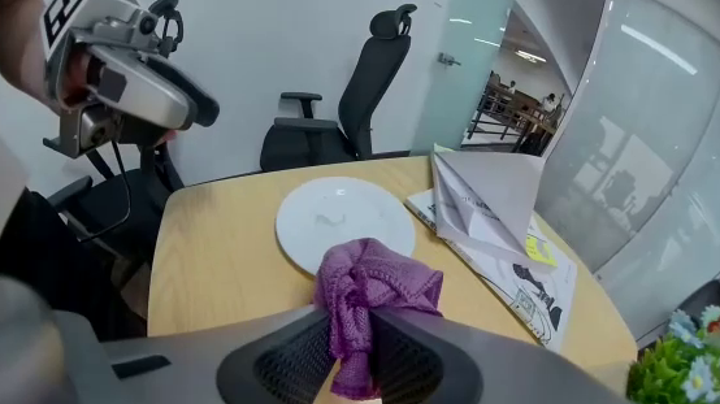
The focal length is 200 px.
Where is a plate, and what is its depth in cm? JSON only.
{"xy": [326, 212], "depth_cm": 23.1}
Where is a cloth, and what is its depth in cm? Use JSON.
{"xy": [361, 274], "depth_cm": 10.7}
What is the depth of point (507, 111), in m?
3.103
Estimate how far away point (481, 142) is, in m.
2.737
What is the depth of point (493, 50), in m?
1.339
